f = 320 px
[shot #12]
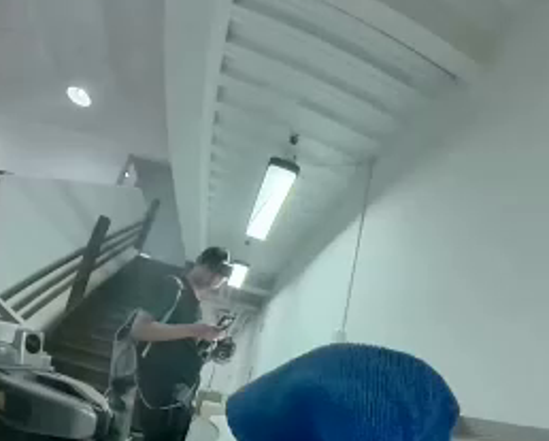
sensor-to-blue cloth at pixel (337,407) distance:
0.09 m
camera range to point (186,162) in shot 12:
2.60 m
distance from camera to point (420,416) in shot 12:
0.09 m
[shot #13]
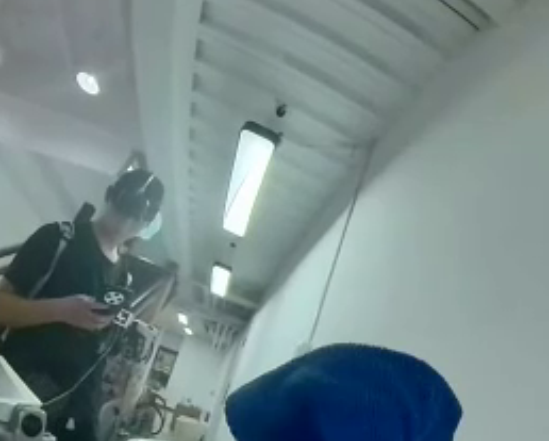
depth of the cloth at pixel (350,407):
0.09 m
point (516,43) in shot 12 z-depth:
1.05 m
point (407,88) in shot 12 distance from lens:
1.70 m
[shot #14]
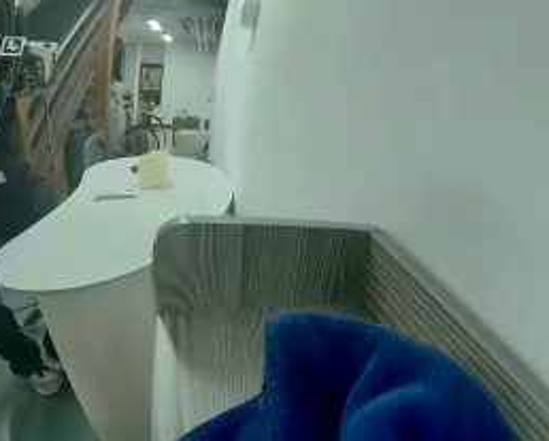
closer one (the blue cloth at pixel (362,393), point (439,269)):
the blue cloth at pixel (362,393)
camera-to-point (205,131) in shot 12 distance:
2.30 m
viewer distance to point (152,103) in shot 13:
2.03 m
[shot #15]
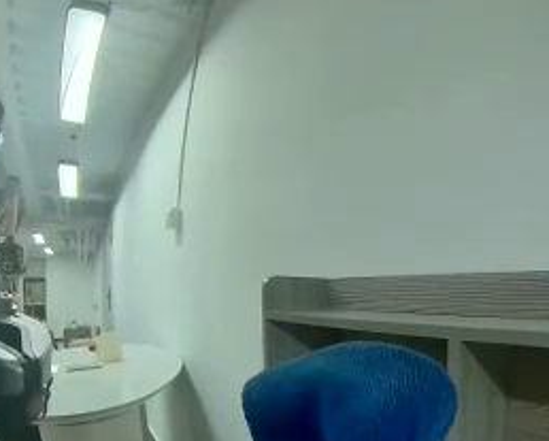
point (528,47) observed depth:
0.32 m
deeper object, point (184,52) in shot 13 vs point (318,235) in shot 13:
point (318,235) in shot 13
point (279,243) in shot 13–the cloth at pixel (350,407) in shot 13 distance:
3.37 m
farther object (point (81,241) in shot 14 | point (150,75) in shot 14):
point (150,75) in shot 14
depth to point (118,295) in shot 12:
4.78 m
